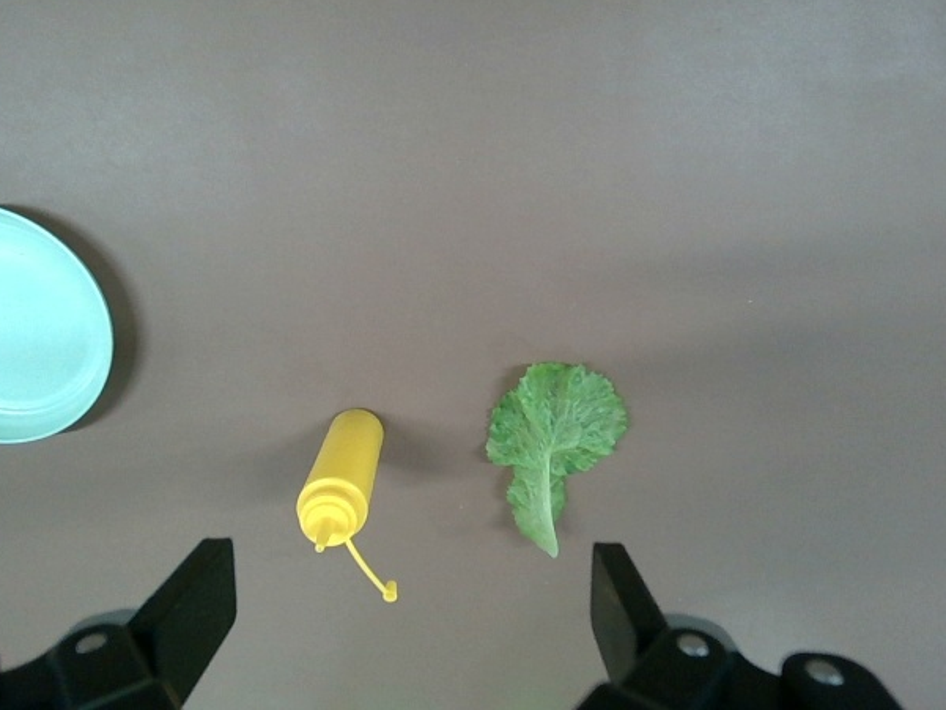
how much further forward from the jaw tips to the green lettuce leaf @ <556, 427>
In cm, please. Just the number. 35
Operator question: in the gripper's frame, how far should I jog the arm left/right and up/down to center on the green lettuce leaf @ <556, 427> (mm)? 98 to the right, then 61 down
